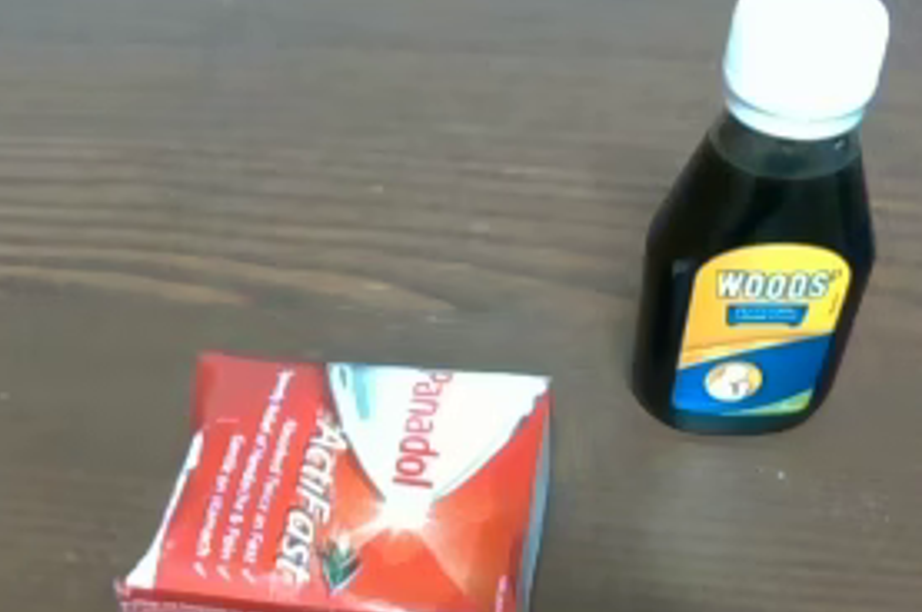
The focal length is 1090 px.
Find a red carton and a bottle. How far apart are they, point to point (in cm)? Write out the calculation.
Red carton: pixel (337, 563), depth ~ 21.9 cm
Bottle: pixel (760, 244), depth ~ 23.4 cm
Difference across the image ~ 11.2 cm
Depth difference = 23.4 - 21.9 = 1.5 cm
Straight-line distance = sqrt(difference across the image**2 + depth difference**2) = sqrt(11.2**2 + 1.5**2) = 11.3 cm
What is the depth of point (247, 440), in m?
0.237
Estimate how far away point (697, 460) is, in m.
0.279
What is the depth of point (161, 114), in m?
0.384
